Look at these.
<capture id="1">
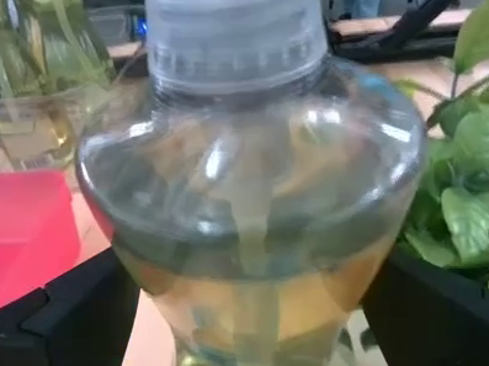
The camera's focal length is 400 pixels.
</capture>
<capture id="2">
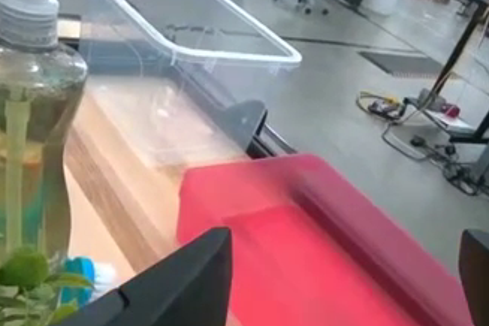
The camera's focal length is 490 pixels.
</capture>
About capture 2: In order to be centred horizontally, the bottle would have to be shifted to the right.
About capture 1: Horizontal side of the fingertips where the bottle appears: left
